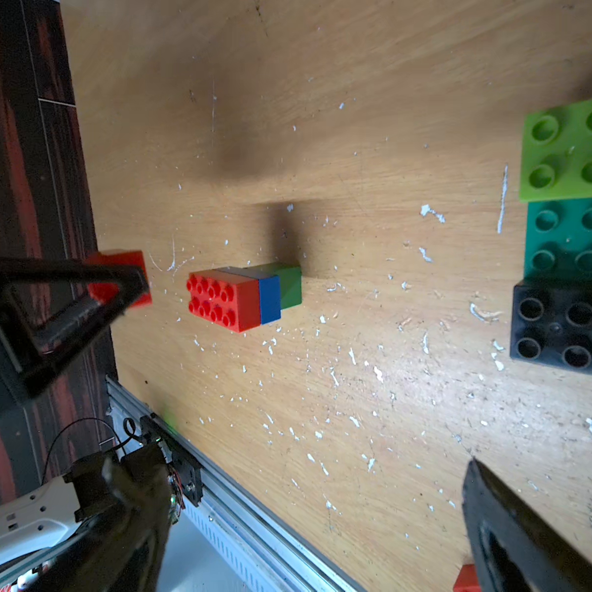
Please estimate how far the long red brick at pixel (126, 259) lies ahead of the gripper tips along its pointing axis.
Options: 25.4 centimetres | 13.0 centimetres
13.0 centimetres
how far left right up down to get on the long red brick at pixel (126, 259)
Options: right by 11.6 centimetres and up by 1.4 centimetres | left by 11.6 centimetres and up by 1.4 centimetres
left by 11.6 centimetres and up by 1.4 centimetres
